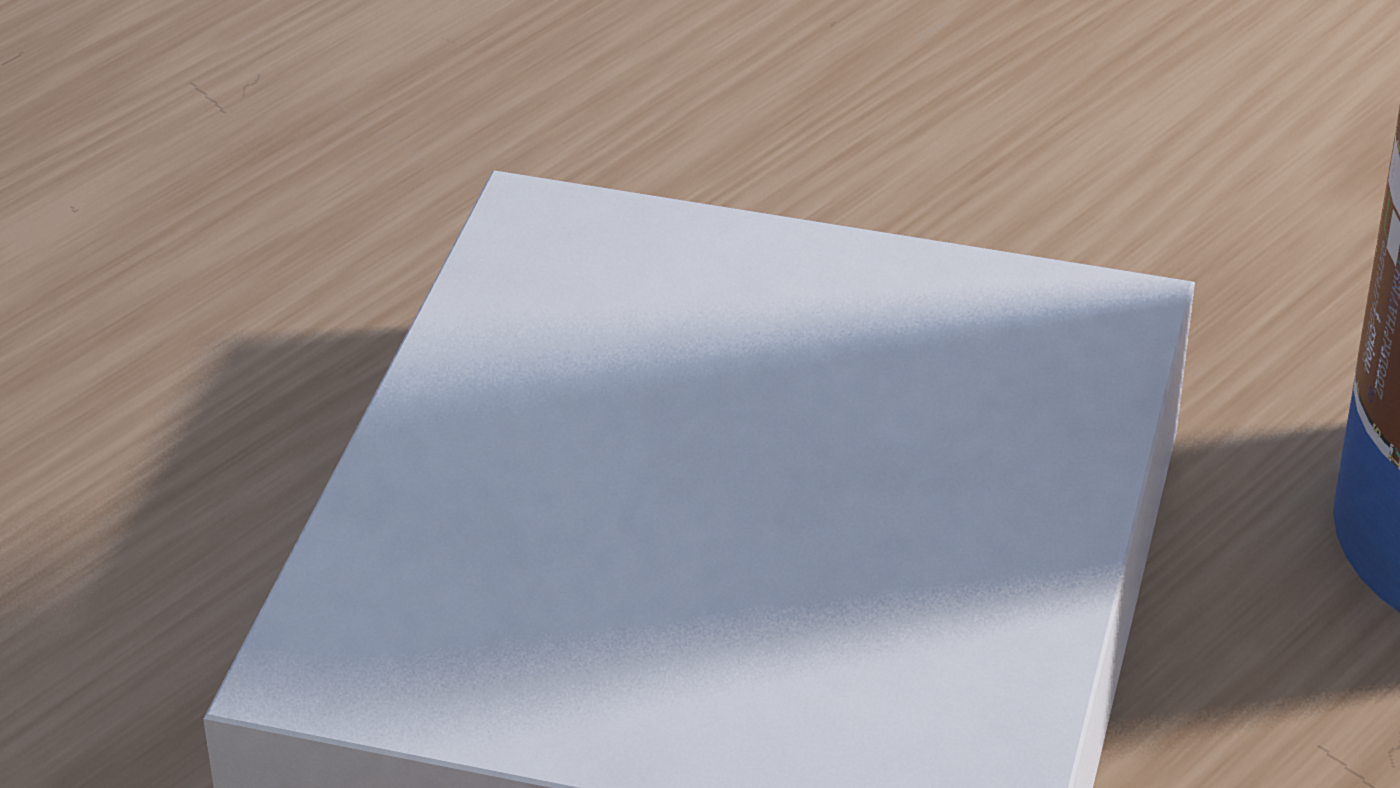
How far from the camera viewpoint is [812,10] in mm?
956

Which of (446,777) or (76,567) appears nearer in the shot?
(446,777)

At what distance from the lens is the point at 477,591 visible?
69.8cm

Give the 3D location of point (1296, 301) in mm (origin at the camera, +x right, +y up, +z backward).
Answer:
(157, 24, -852)

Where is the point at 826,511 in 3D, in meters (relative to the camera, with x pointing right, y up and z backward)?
(0.028, -0.026, -0.717)

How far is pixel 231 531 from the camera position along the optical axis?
78.6cm

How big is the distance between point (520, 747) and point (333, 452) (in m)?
0.17

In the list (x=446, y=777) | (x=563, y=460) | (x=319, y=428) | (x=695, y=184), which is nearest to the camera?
(x=446, y=777)

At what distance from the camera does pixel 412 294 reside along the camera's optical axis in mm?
855

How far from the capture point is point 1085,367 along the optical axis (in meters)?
0.75

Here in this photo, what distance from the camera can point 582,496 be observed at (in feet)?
2.37

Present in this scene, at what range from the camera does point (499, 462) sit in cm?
73.0

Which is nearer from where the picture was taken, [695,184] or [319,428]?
[319,428]

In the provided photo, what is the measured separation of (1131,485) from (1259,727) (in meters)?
0.06

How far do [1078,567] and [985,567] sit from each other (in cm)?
2.0

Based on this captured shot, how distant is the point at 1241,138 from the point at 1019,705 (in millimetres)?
285

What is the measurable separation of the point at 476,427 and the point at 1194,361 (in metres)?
0.20

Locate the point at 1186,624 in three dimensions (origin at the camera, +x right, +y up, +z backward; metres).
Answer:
(0.114, -0.054, -0.760)

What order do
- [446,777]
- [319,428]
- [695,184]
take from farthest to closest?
[695,184] > [319,428] > [446,777]

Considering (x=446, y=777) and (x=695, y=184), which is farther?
(x=695, y=184)

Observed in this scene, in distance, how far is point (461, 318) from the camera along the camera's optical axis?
769mm

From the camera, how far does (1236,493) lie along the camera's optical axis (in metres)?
0.80

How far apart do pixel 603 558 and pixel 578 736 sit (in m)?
0.05
